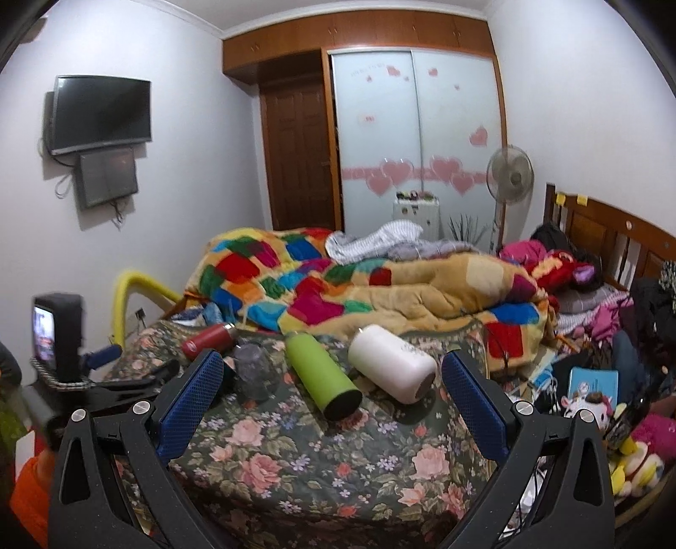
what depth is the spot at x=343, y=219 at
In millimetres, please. roughly 2242 millimetres
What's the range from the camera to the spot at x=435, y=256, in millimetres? roughly 823 millimetres
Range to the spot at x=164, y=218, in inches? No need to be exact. roughly 56 inches
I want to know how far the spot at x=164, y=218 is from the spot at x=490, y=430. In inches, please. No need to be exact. roughly 72 inches
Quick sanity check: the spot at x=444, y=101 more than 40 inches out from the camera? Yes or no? yes
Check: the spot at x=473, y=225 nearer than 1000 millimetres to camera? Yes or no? no
